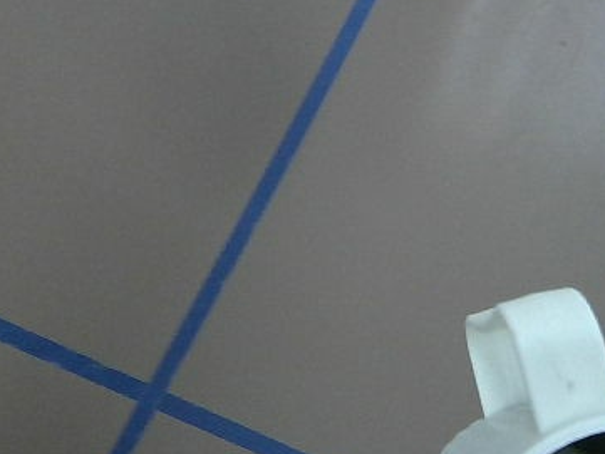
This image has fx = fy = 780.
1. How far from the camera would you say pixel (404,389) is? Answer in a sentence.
Seen from the camera, pixel (404,389) lies at a depth of 41.0 centimeters.
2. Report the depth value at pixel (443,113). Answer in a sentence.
From the lens, pixel (443,113) is about 42.2 centimeters away.
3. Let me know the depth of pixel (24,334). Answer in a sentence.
Measured from the camera, pixel (24,334) is 38.7 centimeters away.
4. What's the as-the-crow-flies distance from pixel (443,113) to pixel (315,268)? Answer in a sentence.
The straight-line distance between pixel (443,113) and pixel (315,268) is 11.1 centimeters.
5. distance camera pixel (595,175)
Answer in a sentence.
Looking through the camera, pixel (595,175) is about 43.2 centimeters away.
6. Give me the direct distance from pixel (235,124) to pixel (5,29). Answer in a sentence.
In the real scene, pixel (235,124) and pixel (5,29) are separated by 11.9 centimeters, point to point.
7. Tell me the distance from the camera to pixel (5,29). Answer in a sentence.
The image puts pixel (5,29) at a depth of 39.5 centimeters.
